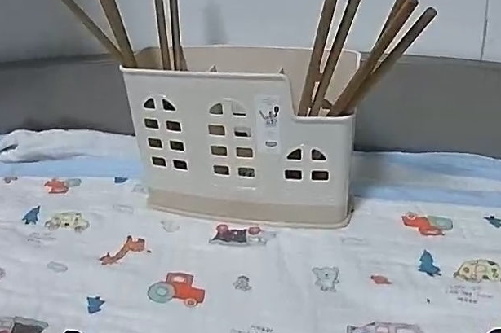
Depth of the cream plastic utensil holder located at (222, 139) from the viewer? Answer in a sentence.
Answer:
In this image, the depth of the cream plastic utensil holder located at (222, 139) is roughly 409 mm.
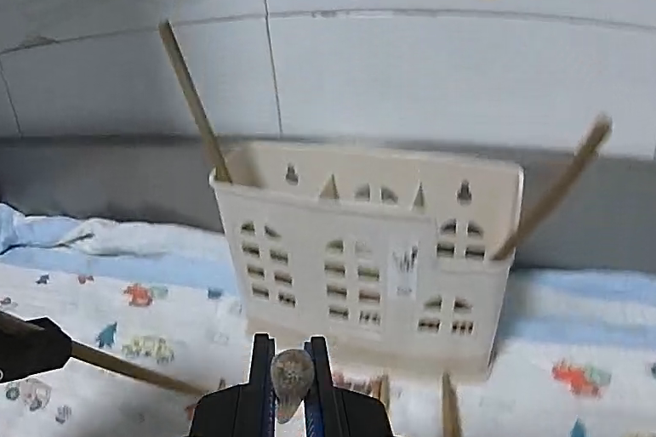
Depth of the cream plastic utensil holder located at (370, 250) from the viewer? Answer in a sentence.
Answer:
In this image, the depth of the cream plastic utensil holder located at (370, 250) is roughly 308 mm.
